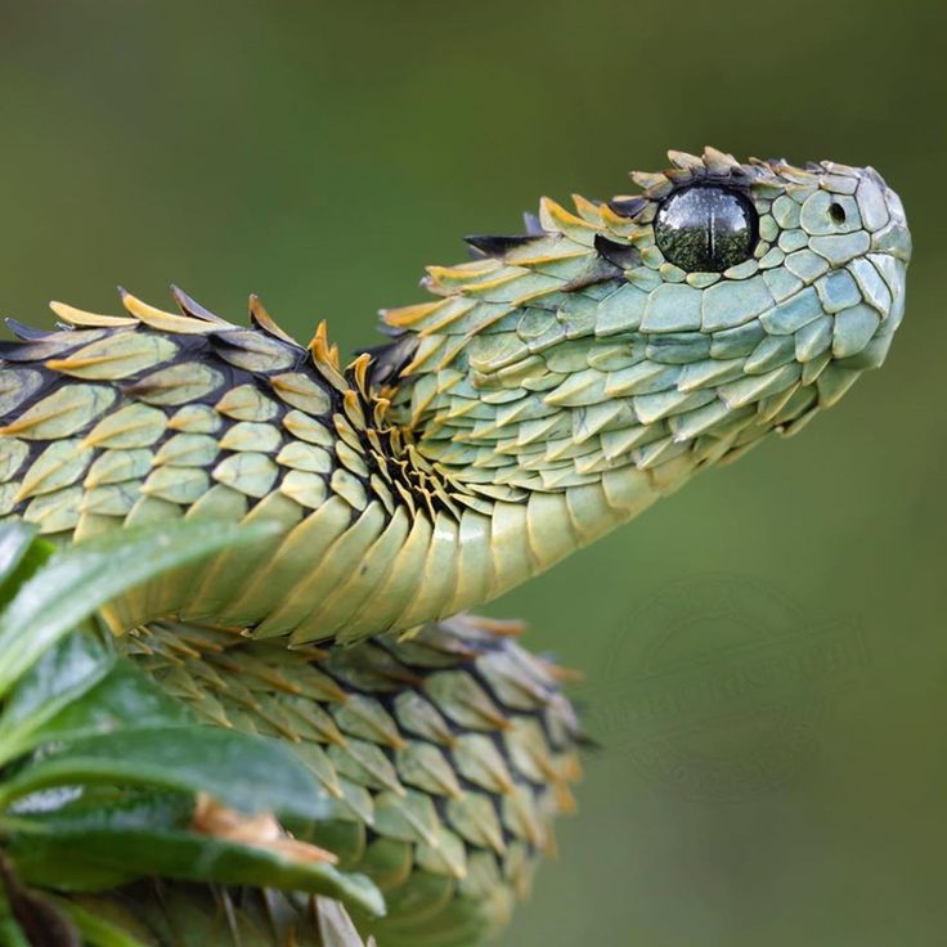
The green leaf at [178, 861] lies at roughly 113 millimetres from the camera.
